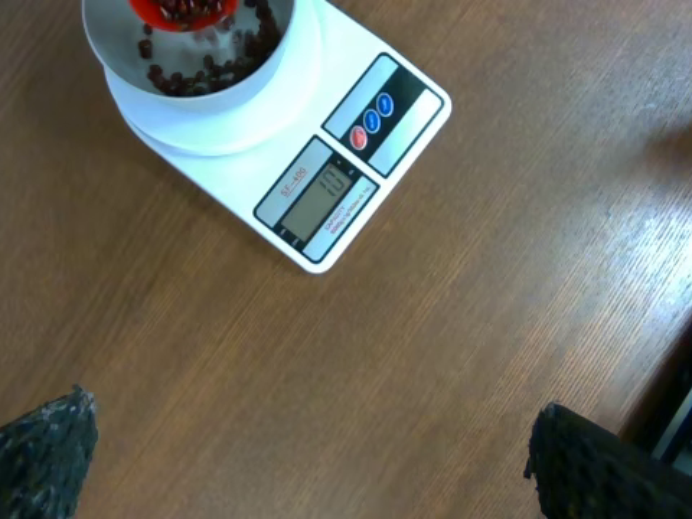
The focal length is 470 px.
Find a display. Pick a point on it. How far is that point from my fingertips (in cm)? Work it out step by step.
Where the fingertips would meet: pixel (315, 426), depth ≈ 9.5 cm
Display: pixel (322, 196), depth ≈ 31.0 cm
Ahead = object depth - fingertip depth = 31.0 - 9.5 = 21.5 cm
Right of the fingertips ≈ 0.2 cm
Down from the fingertips ≈ -7.6 cm
Distance = √(ahead² + right² + down²) = √(21.5² + 0.2² + (-7.6)²) = 22.8 cm
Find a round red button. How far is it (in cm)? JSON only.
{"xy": [356, 136], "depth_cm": 31.2}
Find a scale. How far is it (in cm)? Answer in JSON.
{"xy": [302, 144], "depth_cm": 31.0}
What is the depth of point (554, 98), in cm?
32.8
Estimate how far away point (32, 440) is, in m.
0.074
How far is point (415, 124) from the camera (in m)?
0.314
